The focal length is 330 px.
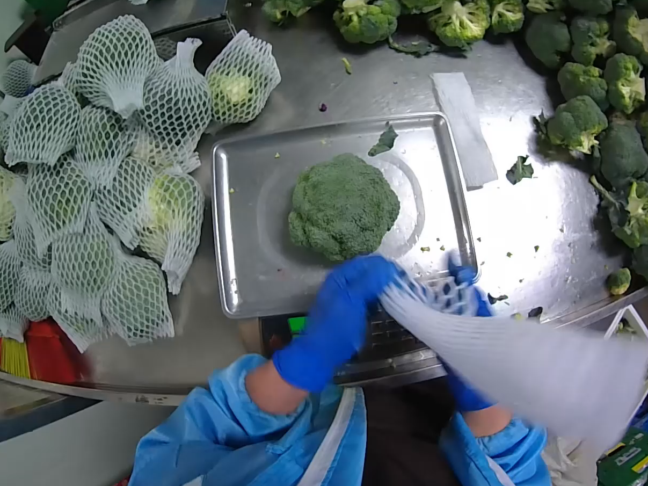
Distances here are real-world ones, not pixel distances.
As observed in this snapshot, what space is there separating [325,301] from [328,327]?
23 mm

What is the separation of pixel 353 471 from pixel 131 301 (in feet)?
1.320

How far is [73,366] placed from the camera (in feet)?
1.773

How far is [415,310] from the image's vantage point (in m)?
0.256

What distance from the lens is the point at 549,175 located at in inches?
20.00

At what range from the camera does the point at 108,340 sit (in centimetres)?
53.2

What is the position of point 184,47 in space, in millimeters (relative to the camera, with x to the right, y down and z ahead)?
(-219, -292, 406)

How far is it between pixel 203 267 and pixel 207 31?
0.450 m

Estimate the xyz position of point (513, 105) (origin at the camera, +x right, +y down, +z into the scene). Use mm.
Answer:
(374, -270, 535)

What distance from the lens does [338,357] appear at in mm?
287

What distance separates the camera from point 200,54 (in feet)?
1.710

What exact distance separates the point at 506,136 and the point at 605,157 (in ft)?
0.727

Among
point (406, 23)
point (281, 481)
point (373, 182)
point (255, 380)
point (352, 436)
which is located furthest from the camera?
point (406, 23)

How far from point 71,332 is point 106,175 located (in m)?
0.297

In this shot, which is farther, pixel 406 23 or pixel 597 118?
pixel 406 23

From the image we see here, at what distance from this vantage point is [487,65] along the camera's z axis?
1.785 ft

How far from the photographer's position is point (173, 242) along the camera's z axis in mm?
433

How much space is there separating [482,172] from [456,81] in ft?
0.630

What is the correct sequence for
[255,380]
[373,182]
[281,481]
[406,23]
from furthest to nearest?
1. [406,23]
2. [373,182]
3. [255,380]
4. [281,481]

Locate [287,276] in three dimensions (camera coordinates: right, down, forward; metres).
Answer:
(-0.046, 0.043, 0.422)

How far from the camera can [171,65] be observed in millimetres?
418

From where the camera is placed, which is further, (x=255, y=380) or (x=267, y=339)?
(x=267, y=339)

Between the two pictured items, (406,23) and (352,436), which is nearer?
(352,436)
